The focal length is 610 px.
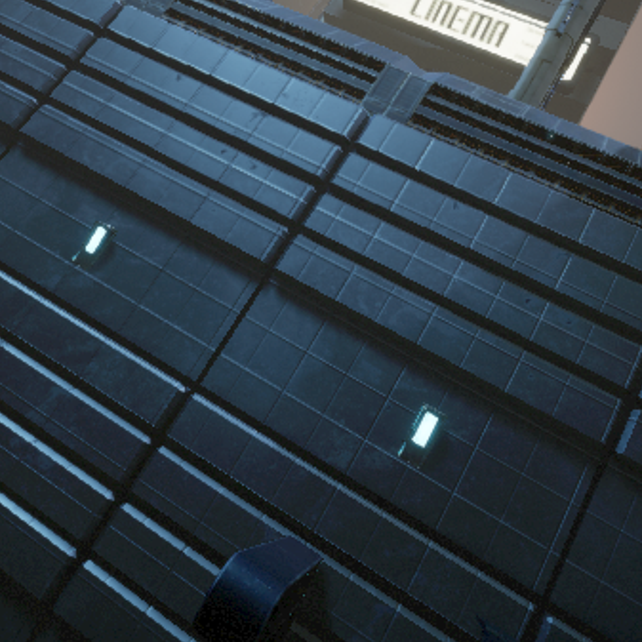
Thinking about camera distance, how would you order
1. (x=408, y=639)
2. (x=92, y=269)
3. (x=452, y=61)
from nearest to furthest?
1. (x=408, y=639)
2. (x=92, y=269)
3. (x=452, y=61)

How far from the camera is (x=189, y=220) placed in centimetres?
1076

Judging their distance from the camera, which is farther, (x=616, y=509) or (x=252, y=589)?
(x=616, y=509)

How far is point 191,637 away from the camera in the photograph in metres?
9.02

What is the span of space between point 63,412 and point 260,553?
5.07m

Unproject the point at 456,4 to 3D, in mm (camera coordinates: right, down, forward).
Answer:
(5758, -13496, 24692)

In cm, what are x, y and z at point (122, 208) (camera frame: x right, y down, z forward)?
(-368, -213, 1121)

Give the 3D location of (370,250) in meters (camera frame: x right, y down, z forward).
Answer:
(0.84, -1.24, 10.27)

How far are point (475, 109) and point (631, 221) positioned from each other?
352 centimetres

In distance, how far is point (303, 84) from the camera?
1134 cm

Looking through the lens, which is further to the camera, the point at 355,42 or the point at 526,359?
the point at 355,42

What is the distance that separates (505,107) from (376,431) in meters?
6.71

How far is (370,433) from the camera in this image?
9.66 metres

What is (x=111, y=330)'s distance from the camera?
10.8m

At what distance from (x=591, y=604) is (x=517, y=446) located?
7.31 ft

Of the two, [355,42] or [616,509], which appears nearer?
[616,509]

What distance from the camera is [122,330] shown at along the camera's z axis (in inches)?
415

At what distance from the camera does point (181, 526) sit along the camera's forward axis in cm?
936

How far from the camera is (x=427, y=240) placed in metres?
10.4

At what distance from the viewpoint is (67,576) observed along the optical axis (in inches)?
375

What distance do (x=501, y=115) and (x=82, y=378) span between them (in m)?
8.87

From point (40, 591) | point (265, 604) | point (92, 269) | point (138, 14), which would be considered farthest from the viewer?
point (138, 14)

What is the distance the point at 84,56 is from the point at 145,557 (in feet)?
31.3
